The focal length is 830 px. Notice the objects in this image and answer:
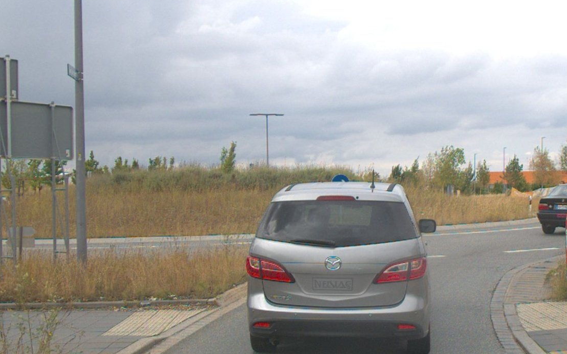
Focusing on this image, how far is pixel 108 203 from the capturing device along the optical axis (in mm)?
28422

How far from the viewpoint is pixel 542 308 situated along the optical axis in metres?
10.2

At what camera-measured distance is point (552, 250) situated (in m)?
17.5

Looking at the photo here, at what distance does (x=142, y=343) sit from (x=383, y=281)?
2604 mm

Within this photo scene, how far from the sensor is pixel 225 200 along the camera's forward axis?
26.9m

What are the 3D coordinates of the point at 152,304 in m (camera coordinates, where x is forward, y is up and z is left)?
(10.99, -1.60, 1.72)

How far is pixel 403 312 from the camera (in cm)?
694

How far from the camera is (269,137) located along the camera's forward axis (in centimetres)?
6218

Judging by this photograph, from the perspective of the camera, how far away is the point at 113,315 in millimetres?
10604

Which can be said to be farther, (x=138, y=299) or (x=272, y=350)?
(x=138, y=299)

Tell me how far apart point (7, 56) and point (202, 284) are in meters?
5.04

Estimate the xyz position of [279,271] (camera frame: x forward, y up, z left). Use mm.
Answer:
(7290, -790, 32)

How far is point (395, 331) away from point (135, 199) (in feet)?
72.3

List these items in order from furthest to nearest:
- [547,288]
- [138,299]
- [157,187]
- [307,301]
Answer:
[157,187]
[547,288]
[138,299]
[307,301]

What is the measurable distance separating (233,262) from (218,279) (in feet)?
1.68

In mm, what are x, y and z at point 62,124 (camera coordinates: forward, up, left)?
(14426, 848, 3753)

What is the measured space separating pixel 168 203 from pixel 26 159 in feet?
47.3

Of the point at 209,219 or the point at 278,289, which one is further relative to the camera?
the point at 209,219

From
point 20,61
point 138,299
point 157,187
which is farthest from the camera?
point 157,187

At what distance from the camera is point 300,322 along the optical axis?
7084 mm

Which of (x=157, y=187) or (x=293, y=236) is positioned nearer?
(x=293, y=236)

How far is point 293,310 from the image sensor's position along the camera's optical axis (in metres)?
7.22

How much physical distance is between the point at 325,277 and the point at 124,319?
12.7 ft
